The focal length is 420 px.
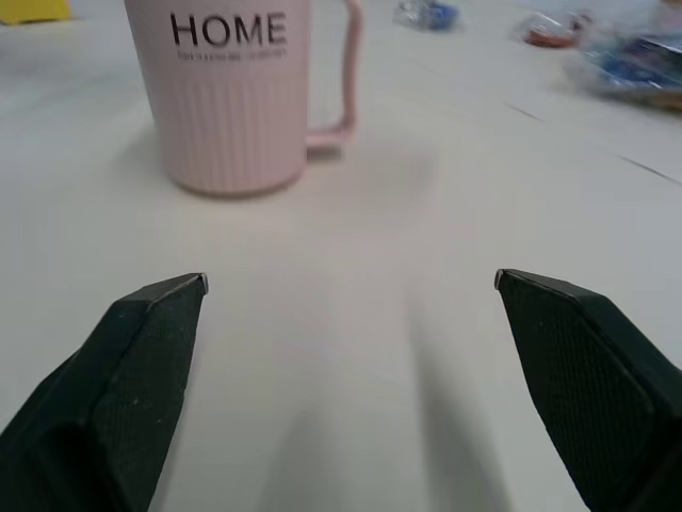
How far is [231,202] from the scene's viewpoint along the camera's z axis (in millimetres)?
209

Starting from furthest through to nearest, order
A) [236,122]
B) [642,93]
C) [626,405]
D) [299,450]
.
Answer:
[642,93] > [236,122] > [299,450] > [626,405]

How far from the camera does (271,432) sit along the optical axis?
0.396 feet

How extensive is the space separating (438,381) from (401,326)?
24 millimetres

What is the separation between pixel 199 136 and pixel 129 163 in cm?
7.0

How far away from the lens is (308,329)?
15.0 centimetres

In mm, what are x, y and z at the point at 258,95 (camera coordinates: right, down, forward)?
(-31, -65, 173)

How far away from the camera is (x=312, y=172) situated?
0.229 m

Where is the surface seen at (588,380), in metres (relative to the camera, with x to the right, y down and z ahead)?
(0.041, 0.021, 0.068)

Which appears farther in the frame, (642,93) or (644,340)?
(642,93)

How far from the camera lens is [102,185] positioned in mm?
211

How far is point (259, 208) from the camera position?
20.7cm

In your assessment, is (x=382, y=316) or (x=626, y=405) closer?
(x=626, y=405)

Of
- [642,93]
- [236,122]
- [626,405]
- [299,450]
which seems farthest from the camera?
[642,93]

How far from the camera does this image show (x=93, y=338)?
0.215ft

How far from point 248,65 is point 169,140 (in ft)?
0.172

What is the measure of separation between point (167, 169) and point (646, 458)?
204 millimetres

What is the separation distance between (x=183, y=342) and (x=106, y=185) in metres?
0.160

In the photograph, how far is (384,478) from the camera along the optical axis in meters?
0.112

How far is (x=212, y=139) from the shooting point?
7.10 inches

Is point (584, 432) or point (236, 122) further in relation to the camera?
point (236, 122)

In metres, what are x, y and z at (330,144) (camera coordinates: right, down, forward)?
(-0.002, -0.063, 0.242)

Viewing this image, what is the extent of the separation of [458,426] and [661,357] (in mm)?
72
